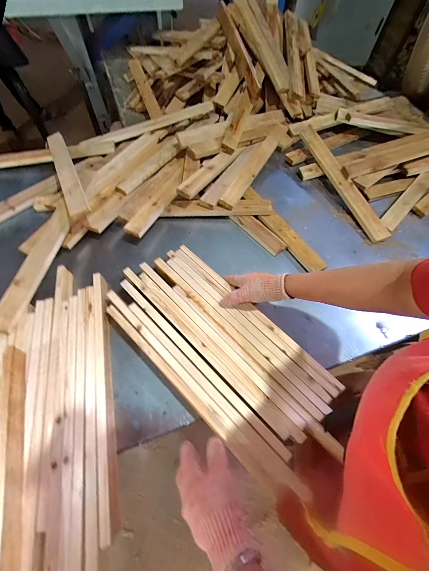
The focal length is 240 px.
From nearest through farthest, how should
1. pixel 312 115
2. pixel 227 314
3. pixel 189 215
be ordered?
pixel 227 314 → pixel 189 215 → pixel 312 115

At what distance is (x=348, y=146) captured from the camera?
104.1 cm

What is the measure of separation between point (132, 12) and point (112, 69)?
282 millimetres

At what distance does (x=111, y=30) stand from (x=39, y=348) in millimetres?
1779

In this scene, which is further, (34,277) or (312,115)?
(312,115)

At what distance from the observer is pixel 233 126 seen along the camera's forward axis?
900 mm

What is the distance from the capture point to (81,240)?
704 mm

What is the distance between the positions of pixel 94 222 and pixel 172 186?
28.5 centimetres

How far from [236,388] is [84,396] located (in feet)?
1.000

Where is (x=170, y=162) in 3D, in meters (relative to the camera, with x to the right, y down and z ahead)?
(-0.157, -0.433, 0.858)

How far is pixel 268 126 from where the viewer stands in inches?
39.62

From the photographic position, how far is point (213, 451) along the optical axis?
15.11 inches

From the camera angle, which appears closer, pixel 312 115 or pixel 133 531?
pixel 133 531

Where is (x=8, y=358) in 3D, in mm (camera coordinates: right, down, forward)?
(-391, 140, 464)

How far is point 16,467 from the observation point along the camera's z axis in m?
0.397

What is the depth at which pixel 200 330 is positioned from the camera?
0.547m

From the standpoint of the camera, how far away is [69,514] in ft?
1.300

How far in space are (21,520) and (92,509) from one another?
0.099 m

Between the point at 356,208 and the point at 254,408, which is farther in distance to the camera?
the point at 356,208

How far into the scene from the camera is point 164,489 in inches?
40.97

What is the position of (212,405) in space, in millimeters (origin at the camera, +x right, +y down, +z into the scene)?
(-5, 235, 477)

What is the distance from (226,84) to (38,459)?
141.4cm

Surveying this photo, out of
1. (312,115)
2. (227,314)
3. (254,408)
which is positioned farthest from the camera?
(312,115)
